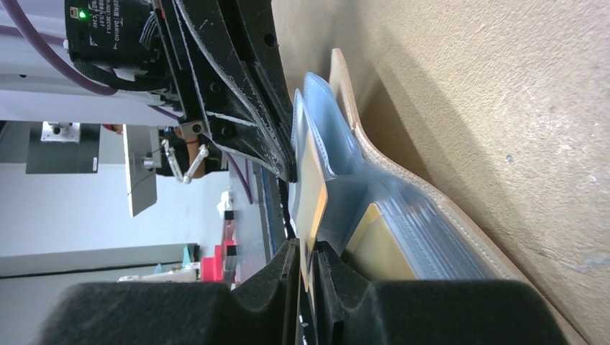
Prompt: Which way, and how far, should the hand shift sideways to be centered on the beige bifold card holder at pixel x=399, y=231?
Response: Something like 3.7cm right.

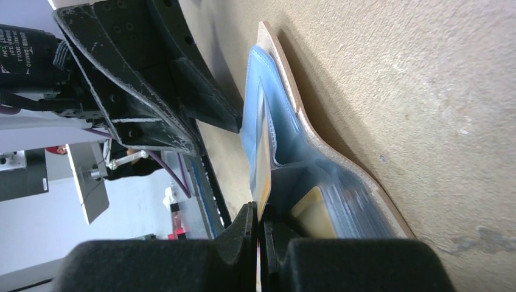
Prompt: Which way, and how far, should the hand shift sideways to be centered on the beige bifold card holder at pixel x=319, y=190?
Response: Something like 2.7cm right.

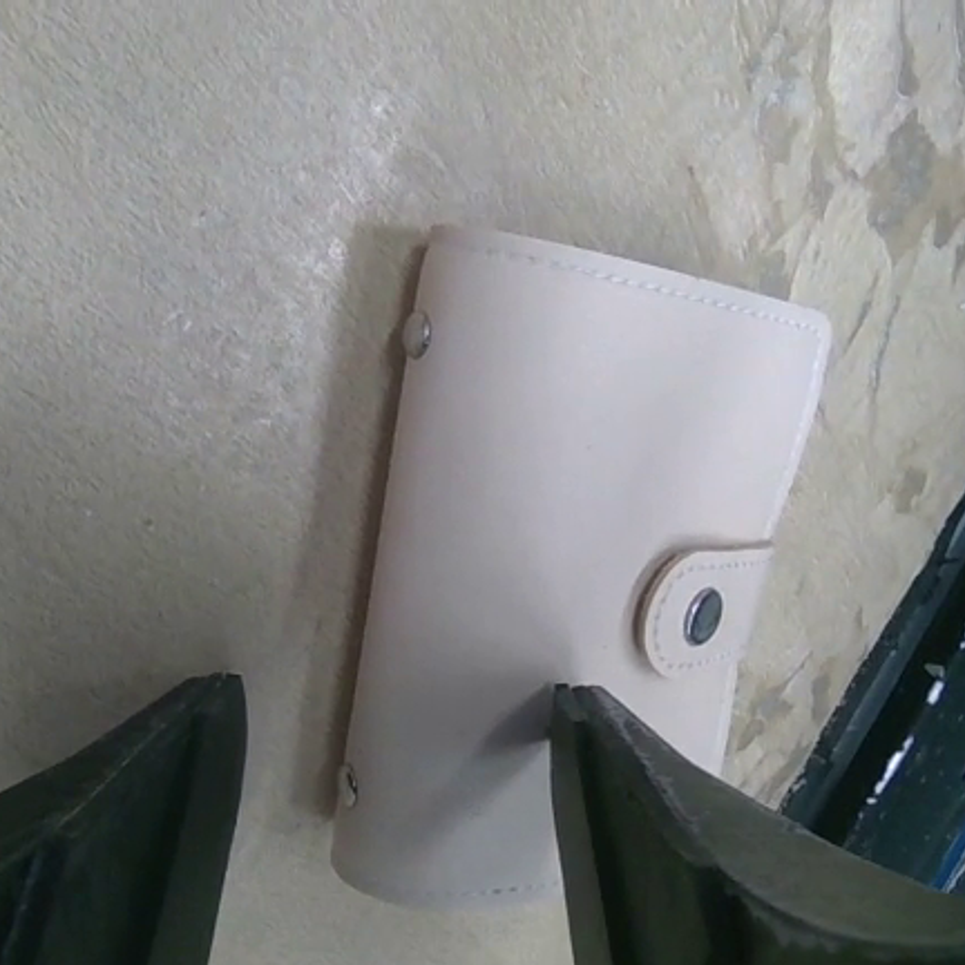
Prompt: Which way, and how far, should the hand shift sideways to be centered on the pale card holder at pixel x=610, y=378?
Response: Something like 3.2cm right.

